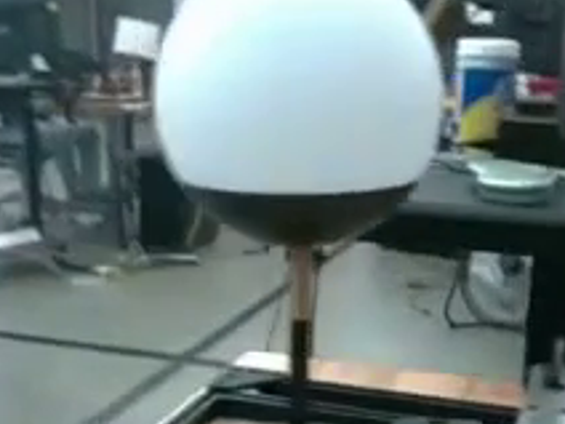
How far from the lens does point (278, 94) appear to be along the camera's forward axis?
1.934 ft

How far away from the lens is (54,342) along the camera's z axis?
3563mm

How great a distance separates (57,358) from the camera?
3.40 metres

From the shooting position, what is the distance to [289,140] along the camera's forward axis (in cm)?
58.9

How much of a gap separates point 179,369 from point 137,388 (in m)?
0.22

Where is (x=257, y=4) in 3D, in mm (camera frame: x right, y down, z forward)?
(-15, -139, 605)

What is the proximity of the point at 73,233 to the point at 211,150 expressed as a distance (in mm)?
4194

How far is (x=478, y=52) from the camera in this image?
5.071 ft

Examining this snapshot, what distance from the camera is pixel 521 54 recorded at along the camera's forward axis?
1.59 metres

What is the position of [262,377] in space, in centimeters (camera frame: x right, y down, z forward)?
(-2.0, 17.7, 91.7)

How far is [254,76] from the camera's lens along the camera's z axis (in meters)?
0.59

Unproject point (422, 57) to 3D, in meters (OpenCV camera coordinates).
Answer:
(0.101, -0.109, 0.621)

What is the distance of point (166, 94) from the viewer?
0.63 metres

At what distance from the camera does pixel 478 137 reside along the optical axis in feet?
4.93

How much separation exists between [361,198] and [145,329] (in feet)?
10.50
